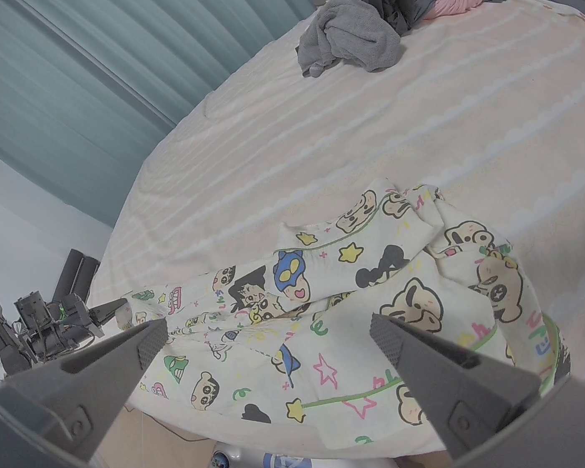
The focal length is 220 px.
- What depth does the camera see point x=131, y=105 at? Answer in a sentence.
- Point x=131, y=105 sits about 115.2 cm away.
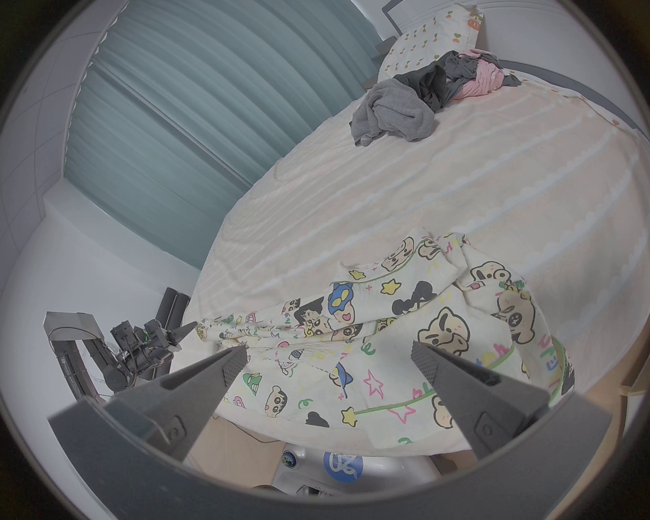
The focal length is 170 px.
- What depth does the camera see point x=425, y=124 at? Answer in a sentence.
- Point x=425, y=124 sits about 27.6 cm away.
